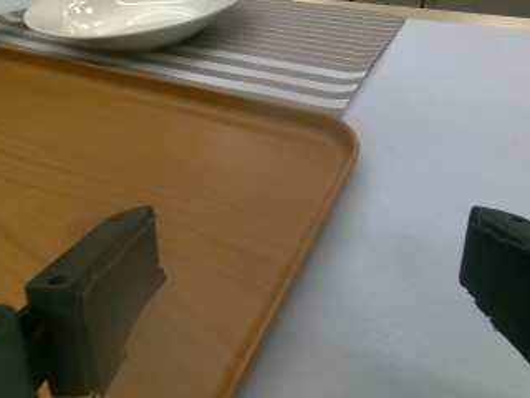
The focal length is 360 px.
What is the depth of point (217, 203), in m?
0.18
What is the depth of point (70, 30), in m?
0.34
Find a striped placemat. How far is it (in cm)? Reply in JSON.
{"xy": [282, 50], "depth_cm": 31.4}
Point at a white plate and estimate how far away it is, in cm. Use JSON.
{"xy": [151, 19], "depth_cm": 37.9}
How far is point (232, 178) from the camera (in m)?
0.20
